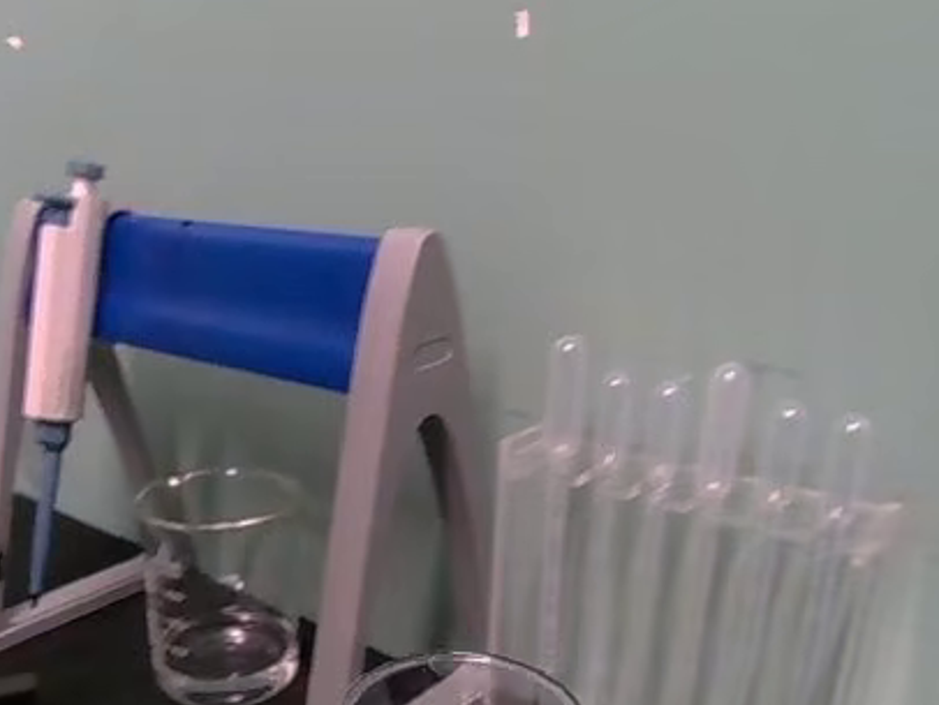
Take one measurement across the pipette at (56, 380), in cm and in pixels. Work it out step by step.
Real size ≈ 2.9 cm
Edge pixels: (27, 377), (84, 384)
Size in the image = √((84 - 27)² + (384 - 377)²) = 57 px
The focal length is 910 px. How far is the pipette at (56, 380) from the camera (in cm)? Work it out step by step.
Depth = focal length × real size / size in the image = 910 × 2.9 / 57 = 46.3 cm
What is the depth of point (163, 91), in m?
0.565
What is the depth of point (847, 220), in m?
0.349
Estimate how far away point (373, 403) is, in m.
0.379
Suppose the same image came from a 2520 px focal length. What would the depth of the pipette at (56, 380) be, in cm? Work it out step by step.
Depth = focal length × real size / size in the image = 2520 × 2.9 / 57 = 128.2 cm
